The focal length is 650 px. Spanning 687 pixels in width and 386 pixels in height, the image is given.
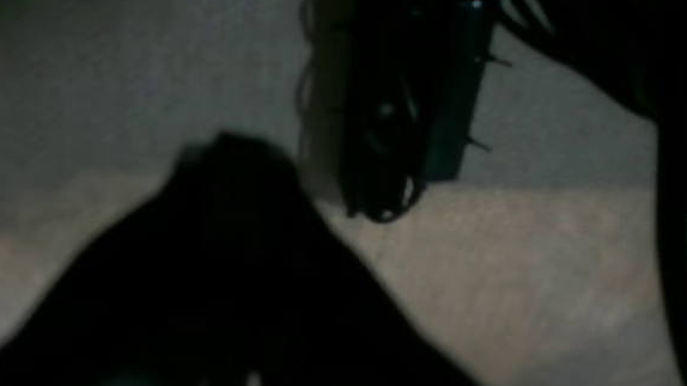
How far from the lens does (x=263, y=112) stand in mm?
698

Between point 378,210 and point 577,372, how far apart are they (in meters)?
0.52

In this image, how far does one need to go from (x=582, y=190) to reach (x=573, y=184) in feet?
0.05

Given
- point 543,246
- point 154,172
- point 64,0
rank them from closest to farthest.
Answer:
point 64,0 → point 154,172 → point 543,246

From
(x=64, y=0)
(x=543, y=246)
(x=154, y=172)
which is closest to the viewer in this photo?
(x=64, y=0)

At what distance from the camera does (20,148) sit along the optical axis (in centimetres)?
68.3

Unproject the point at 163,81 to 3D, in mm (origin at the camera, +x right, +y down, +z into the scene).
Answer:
(-187, -116, 661)

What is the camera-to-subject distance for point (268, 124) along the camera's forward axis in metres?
0.71

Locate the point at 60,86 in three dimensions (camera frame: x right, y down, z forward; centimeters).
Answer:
(-29.6, -11.4, 64.8)

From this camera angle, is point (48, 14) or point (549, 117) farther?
point (549, 117)

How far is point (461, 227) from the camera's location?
2.837 ft

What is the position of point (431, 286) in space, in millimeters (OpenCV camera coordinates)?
(115, 128, 921)

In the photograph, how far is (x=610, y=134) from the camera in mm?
804

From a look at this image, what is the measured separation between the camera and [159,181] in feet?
2.40

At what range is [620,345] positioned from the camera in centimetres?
103.2

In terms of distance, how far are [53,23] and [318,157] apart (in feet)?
1.03

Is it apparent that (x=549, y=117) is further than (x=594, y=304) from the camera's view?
No

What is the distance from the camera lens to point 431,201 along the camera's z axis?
0.83 meters

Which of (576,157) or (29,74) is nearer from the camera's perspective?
(29,74)

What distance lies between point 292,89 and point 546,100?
281mm

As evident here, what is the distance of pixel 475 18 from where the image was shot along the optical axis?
601 mm

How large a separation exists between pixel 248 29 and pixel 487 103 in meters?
0.28

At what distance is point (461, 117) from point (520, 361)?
0.52 meters
